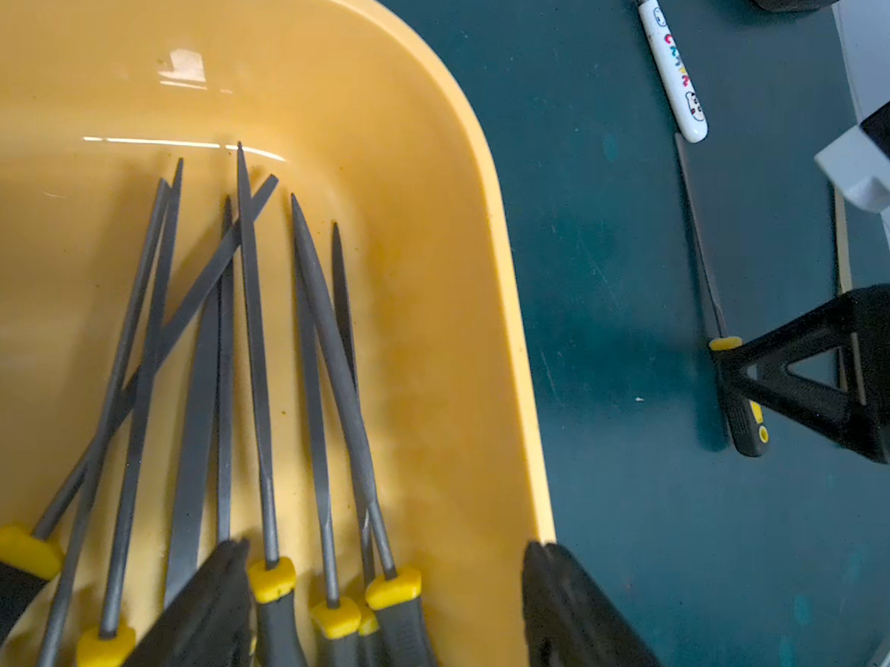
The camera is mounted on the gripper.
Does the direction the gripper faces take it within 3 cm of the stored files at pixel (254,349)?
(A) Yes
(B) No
B
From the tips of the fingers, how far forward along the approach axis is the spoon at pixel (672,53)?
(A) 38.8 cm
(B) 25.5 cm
B
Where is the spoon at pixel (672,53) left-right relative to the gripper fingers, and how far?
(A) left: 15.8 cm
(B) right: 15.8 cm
B
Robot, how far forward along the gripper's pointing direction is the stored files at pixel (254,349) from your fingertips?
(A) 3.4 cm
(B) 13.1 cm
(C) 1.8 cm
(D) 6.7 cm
D
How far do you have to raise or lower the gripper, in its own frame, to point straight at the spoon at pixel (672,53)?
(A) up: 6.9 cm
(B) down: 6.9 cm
A
